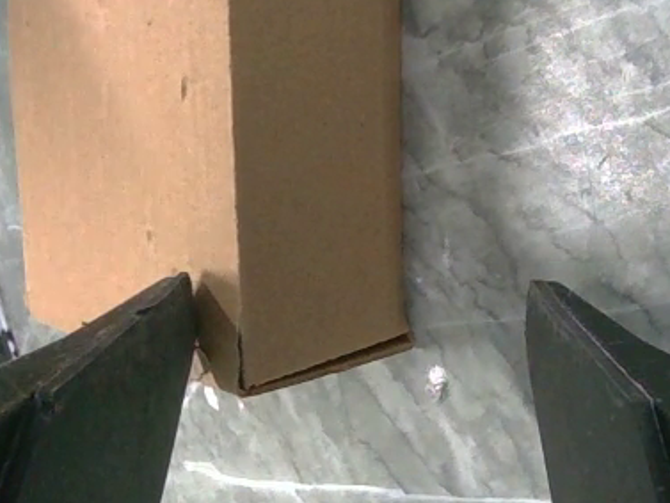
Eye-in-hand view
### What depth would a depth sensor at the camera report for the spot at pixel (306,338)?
153 mm

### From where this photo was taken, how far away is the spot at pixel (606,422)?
93 mm

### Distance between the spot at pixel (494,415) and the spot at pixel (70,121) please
115 mm

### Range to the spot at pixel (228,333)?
144 mm

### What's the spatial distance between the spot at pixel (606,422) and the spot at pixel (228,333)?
73 mm

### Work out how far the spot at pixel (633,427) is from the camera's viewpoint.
83 mm

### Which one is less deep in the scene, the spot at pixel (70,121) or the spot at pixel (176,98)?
the spot at pixel (176,98)

